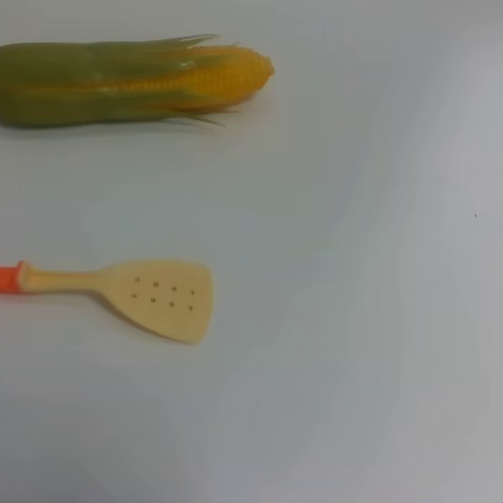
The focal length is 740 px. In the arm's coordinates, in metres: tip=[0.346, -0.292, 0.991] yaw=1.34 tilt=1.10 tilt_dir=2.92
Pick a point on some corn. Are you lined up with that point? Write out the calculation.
Corn: at (117, 82)
Spot straight below the gripper: below the image
Gap right in the image ≈ -0.071 m
Gap up in the image ≈ 0.314 m
Image right, in the arm's axes = (cos(yaw), sin(yaw)) = (cos(1.34), sin(1.34)) = (0.229, 0.973)
Image up, in the arm's axes = (-sin(yaw), cos(yaw)) = (-0.973, 0.229)
Move = gap right × image right + gap up × image up = -0.071 × (0.229, 0.973) + 0.314 × (-0.973, 0.229) = (-0.322, 0.003) m
Target = tip + move = (0.346, -0.292) + (-0.322, 0.003) = (0.024, -0.289) m
Distance to move = √((-0.322)² + 0.003²) = 0.322 m
Lined up (within 0.02 m)? 0.322 ≥ 0.02, so no
